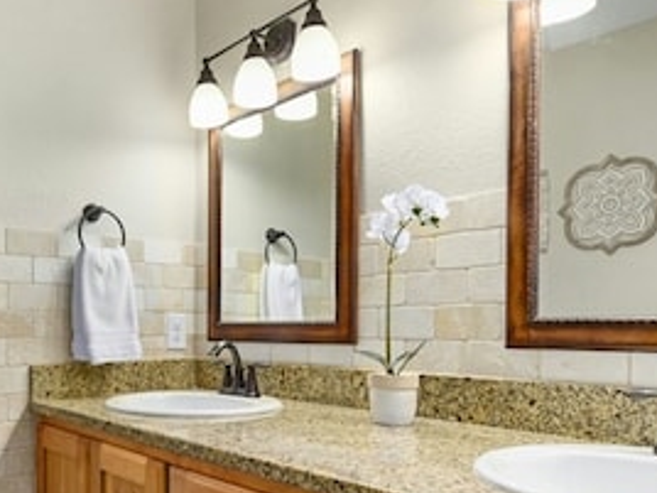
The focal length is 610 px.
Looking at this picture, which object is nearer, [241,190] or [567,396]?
[567,396]

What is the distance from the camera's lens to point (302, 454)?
3.33 feet

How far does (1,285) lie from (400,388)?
113 centimetres

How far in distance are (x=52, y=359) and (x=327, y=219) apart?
91 cm

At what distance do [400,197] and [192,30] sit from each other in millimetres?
1240

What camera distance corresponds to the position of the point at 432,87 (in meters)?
1.64

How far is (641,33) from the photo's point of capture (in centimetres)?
137

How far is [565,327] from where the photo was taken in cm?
135

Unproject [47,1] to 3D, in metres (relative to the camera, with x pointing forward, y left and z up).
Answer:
(1.86, 0.87, 0.75)

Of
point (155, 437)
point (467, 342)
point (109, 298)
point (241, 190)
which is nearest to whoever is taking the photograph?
point (155, 437)

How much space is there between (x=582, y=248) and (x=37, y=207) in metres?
1.40

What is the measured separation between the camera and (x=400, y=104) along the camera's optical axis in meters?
1.70

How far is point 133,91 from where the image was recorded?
2058 mm

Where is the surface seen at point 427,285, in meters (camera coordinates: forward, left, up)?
(1.55, -0.21, -0.10)

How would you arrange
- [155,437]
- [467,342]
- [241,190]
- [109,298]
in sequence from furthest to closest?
1. [241,190]
2. [109,298]
3. [467,342]
4. [155,437]

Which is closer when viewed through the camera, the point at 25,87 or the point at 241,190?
the point at 25,87

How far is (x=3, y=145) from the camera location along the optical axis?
168 centimetres

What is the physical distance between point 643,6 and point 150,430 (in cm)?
124

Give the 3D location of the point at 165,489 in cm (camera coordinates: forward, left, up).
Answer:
(116, 33, -50)

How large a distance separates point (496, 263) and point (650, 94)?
394 mm

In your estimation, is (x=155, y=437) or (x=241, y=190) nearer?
(x=155, y=437)

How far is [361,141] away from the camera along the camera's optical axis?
1.77 m

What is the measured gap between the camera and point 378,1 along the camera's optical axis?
70.2 inches
